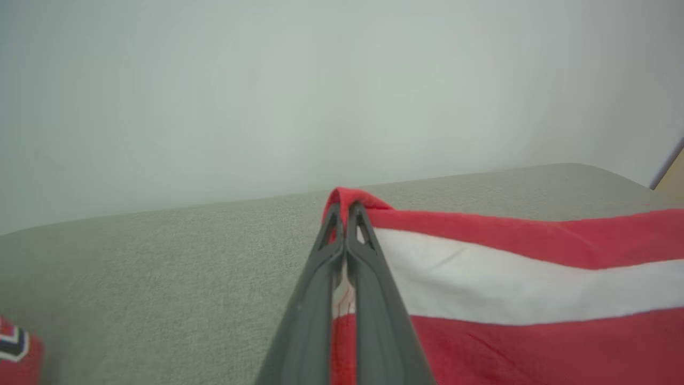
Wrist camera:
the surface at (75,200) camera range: 382 mm.
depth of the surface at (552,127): 623 mm.
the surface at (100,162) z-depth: 373 mm.
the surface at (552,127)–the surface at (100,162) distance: 930 mm.
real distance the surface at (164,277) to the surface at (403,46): 475 mm.
